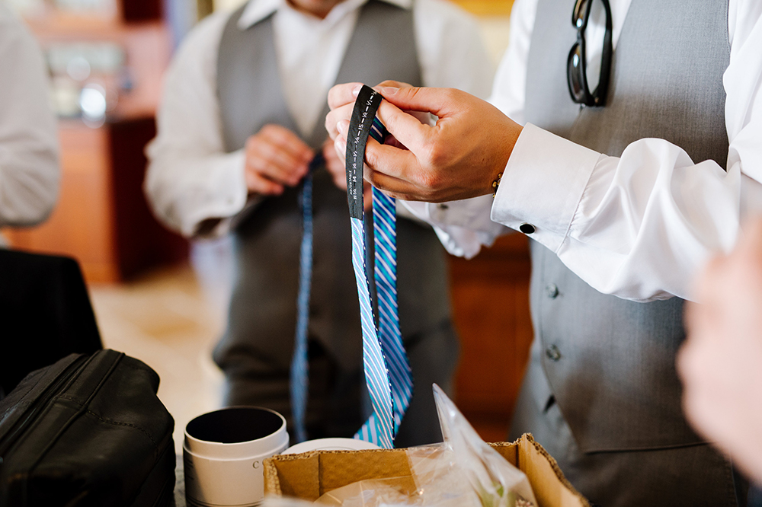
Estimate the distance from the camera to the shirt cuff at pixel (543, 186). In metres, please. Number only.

0.676

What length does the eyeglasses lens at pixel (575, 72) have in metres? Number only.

0.052

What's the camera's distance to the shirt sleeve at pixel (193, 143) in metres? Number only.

1.211

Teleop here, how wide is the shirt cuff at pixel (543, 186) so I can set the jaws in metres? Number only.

0.077

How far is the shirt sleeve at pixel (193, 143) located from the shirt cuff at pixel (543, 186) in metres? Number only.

0.663

